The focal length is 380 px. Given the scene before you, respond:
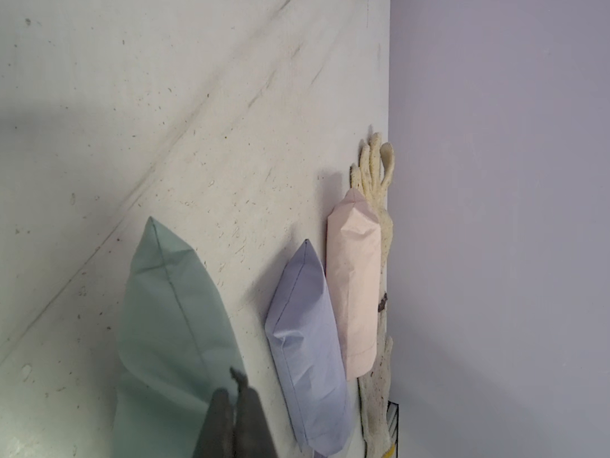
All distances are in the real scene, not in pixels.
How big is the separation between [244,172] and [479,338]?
0.561m

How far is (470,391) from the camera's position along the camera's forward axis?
705 millimetres

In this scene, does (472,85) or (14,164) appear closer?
(14,164)

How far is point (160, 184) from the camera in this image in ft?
0.603

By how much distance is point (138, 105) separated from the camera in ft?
0.542

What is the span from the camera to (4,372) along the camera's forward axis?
4.94 inches

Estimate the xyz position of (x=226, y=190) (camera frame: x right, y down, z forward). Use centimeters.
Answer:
(-5.2, -2.3, 23.6)

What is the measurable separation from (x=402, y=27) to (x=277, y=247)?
0.451 metres

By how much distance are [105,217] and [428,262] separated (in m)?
0.594

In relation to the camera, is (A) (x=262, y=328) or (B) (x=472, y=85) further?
(B) (x=472, y=85)

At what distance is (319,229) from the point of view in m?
0.380

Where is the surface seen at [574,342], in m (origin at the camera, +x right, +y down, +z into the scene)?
(0.369, 0.145, 0.623)

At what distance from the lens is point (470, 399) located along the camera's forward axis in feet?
2.327

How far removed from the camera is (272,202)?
0.290 meters

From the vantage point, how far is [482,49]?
1.853ft

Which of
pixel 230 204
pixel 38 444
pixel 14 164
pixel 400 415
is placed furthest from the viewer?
pixel 400 415

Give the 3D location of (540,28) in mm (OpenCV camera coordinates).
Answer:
(300, -248, 536)

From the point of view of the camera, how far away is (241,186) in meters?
0.250

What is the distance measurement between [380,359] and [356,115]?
34.5 cm

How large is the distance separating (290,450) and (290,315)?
6.06 inches

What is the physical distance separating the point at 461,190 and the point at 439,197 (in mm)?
32

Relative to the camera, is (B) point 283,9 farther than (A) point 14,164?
Yes

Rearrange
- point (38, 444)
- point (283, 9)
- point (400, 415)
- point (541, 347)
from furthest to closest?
point (400, 415) → point (541, 347) → point (283, 9) → point (38, 444)
